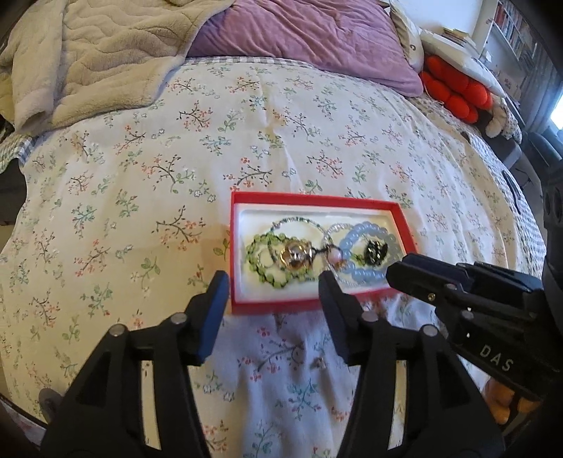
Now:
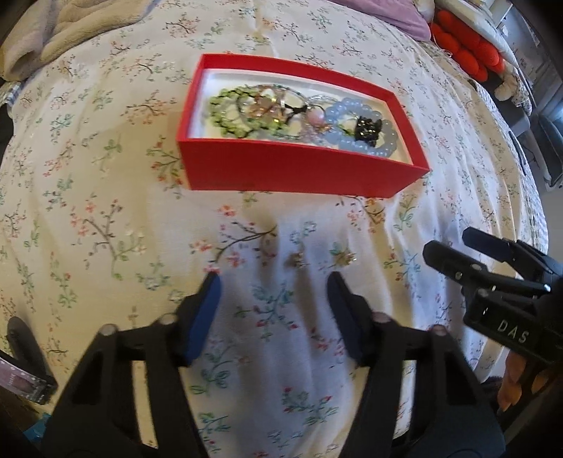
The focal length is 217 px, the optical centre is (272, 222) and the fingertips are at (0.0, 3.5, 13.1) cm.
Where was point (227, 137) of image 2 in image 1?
[268, 291]
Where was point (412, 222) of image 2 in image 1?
[411, 311]
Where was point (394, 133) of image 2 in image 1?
[397, 247]
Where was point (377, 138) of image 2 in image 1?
[383, 260]
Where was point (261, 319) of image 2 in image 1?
[294, 406]
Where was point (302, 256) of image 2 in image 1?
[323, 359]
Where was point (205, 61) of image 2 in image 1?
[235, 199]
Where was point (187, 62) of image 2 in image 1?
[208, 172]
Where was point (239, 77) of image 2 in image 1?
[266, 212]
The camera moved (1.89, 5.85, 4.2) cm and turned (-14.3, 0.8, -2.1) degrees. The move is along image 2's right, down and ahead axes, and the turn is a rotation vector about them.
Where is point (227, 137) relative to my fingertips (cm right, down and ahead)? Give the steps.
In image 1: (268, 291)
Lens distortion: too large to triangulate
Estimated depth ≈ 12.2 cm
Right of the camera ≈ -2.7 cm
Down from the camera ≈ -5.1 cm
Offset = (right, down, depth) - fingertips = (-2.7, -5.1, 12.2) - (0.0, 3.5, 13.1) = (-2.7, -8.6, -0.9) cm
Would closing now pinch that exact spot? no
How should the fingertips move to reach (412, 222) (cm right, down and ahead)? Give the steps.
In image 1: (411, 311)
Lens distortion: too large to triangulate
Estimated depth ≈ 18.0 cm
Right of the camera ≈ 13.7 cm
Down from the camera ≈ 0.0 cm
Offset = (right, down, depth) - fingertips = (13.7, 0.0, 18.0) - (0.0, 3.5, 13.1) = (13.7, -3.5, 4.9) cm
Would closing now pinch that exact spot? no
